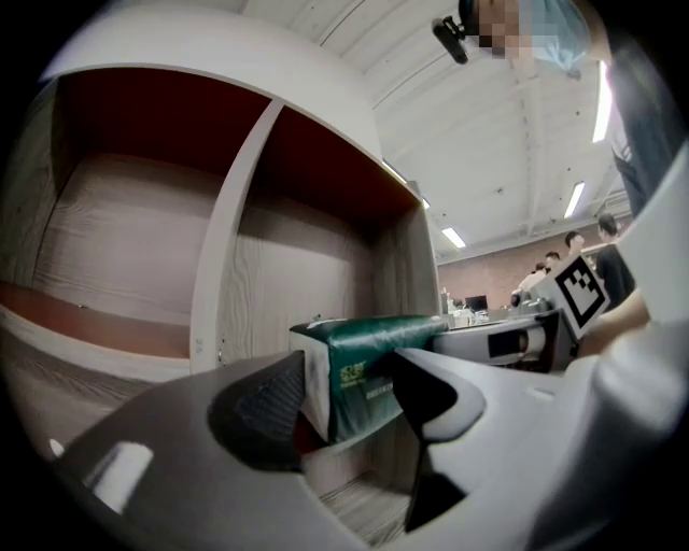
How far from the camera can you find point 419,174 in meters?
1.968

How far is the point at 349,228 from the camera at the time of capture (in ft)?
1.044

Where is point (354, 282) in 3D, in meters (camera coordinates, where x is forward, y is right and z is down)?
(0.297, 0.015, 0.016)

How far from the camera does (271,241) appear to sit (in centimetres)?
21.4

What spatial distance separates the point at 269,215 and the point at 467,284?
491.7cm

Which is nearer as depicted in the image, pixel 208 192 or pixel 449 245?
pixel 208 192

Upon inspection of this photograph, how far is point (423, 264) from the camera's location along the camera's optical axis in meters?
0.240

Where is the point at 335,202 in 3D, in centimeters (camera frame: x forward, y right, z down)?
(26.1, -1.9, -12.0)

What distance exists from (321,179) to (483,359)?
10.90 inches

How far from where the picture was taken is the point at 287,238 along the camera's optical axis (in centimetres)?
23.0

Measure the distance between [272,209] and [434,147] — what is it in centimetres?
226.2

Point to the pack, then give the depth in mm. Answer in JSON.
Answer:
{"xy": [361, 370], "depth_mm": 80}

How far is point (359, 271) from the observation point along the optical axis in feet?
1.015

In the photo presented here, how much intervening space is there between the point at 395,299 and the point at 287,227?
21.2cm

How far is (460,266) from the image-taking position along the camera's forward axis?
3980 millimetres

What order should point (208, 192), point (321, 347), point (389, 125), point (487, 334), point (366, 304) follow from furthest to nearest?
point (389, 125)
point (366, 304)
point (208, 192)
point (487, 334)
point (321, 347)

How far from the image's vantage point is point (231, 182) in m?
0.071

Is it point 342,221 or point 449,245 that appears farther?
point 449,245
